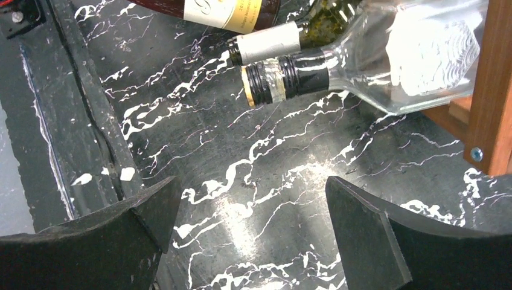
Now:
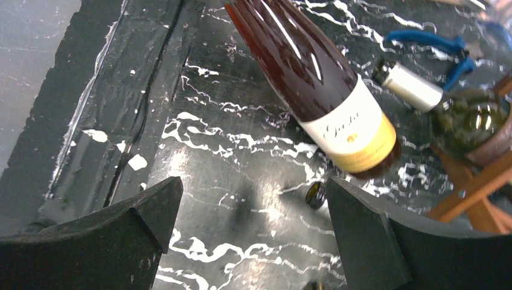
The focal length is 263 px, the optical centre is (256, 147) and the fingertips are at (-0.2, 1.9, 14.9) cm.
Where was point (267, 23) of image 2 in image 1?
out of view
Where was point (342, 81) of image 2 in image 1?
out of view
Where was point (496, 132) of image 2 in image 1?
out of view
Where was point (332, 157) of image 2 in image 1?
[231, 24]
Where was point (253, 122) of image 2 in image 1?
[177, 72]
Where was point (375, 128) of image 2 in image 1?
out of view
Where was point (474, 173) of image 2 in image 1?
out of view
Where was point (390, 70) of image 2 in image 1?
out of view
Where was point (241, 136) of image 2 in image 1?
[177, 89]
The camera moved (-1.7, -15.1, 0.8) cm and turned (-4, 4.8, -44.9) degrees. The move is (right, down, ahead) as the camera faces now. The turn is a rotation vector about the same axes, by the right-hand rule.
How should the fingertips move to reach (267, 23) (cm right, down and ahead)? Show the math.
Match in image 1: out of view, so can't triangulate
Depth by eye ≈ 21.4 cm
Right of the camera = (x - centre x) · depth / focal length = (267 - 256) · 21.4 / 263 = 0.9 cm
Down from the camera = (y - centre y) · depth / focal length = (23 - 147) · 21.4 / 263 = -10.1 cm
Offset = (right, down, depth) - fingertips = (0.9, -10.1, 21.4) - (-0.2, 1.9, 14.9) = (1.1, -12.0, 6.5) cm
Between the fingers? no
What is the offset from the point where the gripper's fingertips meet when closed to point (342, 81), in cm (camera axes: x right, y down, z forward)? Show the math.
Match in image 1: out of view, so can't triangulate
Depth by eye ≈ 22.6 cm
Right of the camera = (x - centre x) · depth / focal length = (342 - 256) · 22.6 / 263 = 7.4 cm
Down from the camera = (y - centre y) · depth / focal length = (81 - 147) · 22.6 / 263 = -5.7 cm
Offset = (right, down, depth) - fingertips = (7.4, -5.7, 22.6) - (-0.2, 1.9, 14.9) = (7.6, -7.6, 7.7) cm
Between the fingers? no
